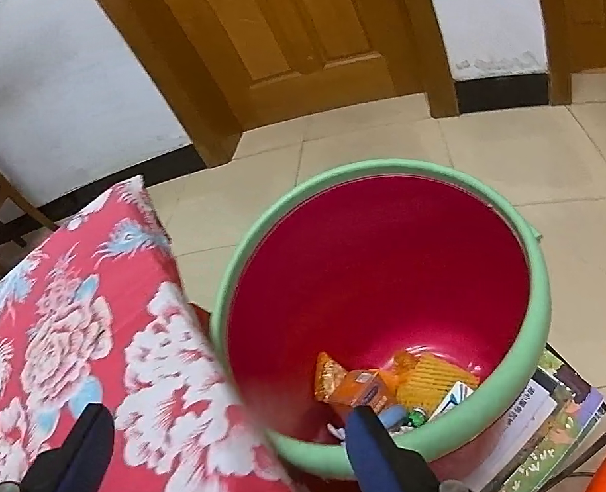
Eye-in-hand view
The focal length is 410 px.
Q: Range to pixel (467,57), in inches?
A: approx. 45.2 in
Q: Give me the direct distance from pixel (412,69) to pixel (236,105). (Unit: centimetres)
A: approx. 72.4 cm
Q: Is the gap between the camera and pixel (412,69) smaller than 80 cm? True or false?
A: false
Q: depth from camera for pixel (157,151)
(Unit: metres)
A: approx. 1.588 m
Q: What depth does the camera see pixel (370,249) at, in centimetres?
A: approx. 38.8 cm
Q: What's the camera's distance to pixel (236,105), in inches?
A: approx. 63.6 in
